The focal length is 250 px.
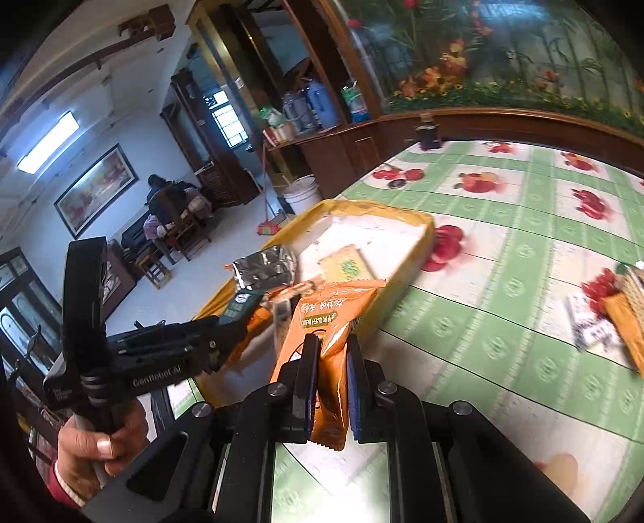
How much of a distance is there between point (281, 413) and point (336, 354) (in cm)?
4.4

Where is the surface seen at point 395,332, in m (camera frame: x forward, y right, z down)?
(0.213, 0.060, 0.050)

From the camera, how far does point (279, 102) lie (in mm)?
1748

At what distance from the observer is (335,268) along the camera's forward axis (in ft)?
0.915

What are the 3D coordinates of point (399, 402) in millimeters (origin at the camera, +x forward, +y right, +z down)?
(67, 22, 39)

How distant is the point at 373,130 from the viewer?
128.1 centimetres

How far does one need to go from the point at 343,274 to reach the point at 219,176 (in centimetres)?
396.9

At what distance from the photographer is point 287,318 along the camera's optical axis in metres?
0.248

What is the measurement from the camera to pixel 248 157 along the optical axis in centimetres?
380.5

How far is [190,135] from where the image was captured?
3.614m

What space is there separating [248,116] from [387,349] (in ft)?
7.670

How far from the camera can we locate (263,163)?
2.095 meters

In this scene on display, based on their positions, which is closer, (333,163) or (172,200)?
(333,163)

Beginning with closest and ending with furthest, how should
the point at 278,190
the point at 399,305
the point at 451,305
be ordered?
the point at 451,305 < the point at 399,305 < the point at 278,190

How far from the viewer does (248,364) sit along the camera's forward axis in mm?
246

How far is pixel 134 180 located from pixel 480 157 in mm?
5320

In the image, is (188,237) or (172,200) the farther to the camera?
(188,237)

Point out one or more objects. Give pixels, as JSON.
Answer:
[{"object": "framed landscape painting", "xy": [94, 189]}]
